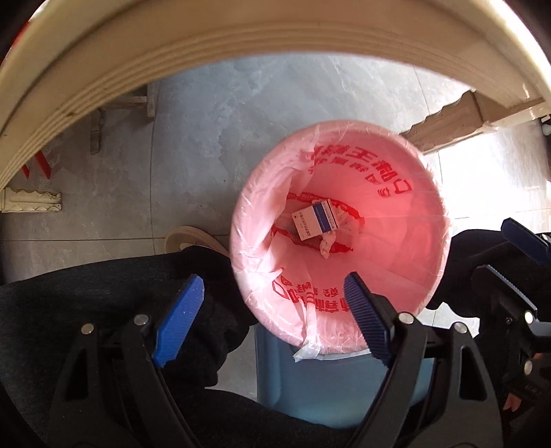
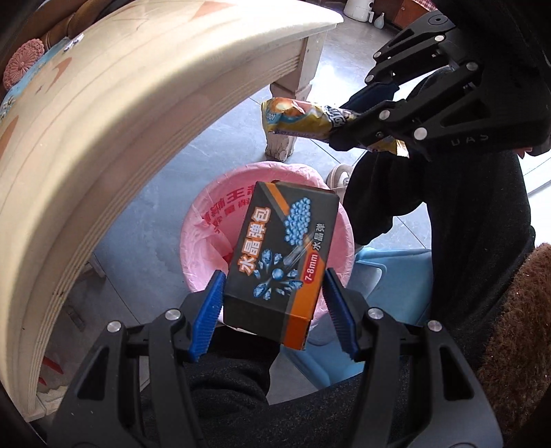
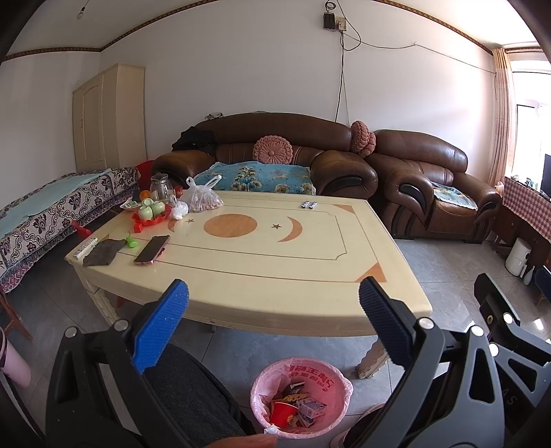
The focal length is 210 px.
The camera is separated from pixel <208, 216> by eighty-seven centimetres.
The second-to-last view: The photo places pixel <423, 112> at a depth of seven centimetres.
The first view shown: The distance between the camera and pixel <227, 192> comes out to forty-seven centimetres.
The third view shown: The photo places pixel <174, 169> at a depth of one hundred sixty centimetres.
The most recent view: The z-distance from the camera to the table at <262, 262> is sixty-one centimetres.
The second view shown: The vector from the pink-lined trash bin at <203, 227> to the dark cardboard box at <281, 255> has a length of twenty-five centimetres.
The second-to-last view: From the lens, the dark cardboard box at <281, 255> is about eleven centimetres away.
